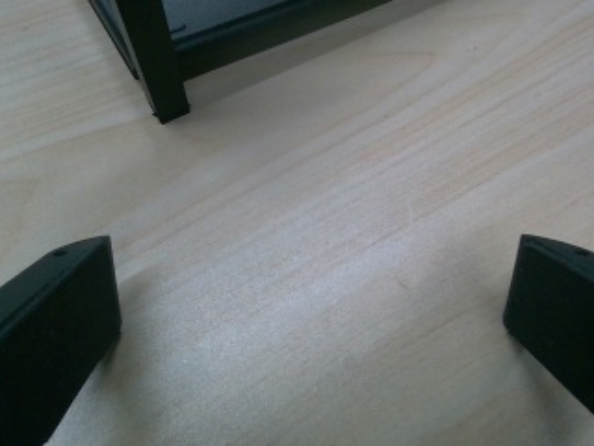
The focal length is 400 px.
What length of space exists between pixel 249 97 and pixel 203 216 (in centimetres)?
6.1

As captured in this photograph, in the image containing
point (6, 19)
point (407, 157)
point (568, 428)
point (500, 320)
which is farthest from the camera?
point (6, 19)

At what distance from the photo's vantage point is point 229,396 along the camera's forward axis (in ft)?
0.39

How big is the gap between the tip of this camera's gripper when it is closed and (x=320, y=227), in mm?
33

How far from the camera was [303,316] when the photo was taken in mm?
130

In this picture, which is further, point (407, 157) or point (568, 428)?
point (407, 157)

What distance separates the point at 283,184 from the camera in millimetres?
153

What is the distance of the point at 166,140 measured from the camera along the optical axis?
0.526 feet

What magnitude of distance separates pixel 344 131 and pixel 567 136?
9.2 cm

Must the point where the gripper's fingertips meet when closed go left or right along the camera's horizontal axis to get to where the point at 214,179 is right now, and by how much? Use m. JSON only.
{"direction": "left", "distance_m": 0.034}

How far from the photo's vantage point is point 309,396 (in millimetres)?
119

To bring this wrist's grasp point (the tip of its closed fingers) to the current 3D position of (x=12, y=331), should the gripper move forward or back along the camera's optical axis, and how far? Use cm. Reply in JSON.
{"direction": "back", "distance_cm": 5.6}

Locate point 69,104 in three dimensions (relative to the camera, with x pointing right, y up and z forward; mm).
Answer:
(-98, 51, 166)

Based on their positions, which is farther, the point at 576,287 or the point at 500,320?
the point at 500,320

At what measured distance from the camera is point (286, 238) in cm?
14.3

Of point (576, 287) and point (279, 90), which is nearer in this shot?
point (576, 287)

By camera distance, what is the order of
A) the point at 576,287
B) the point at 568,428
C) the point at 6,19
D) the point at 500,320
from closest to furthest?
the point at 576,287 → the point at 568,428 → the point at 500,320 → the point at 6,19

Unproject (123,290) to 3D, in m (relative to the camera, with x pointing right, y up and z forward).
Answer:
(-0.058, -0.023, 0.130)

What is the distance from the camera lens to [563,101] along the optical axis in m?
0.18

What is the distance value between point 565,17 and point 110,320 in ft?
0.81

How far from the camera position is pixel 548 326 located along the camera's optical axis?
0.285ft

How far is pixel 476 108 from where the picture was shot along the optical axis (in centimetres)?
17.7

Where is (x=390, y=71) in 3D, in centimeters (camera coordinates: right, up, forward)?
(4.2, 6.9, 18.5)

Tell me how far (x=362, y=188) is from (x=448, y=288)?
4.7cm

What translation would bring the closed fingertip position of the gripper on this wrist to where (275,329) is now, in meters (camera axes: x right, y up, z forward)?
(-0.009, -0.026, 0.014)

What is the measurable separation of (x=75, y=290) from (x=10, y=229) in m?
0.09

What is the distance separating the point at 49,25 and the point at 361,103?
15.7 centimetres
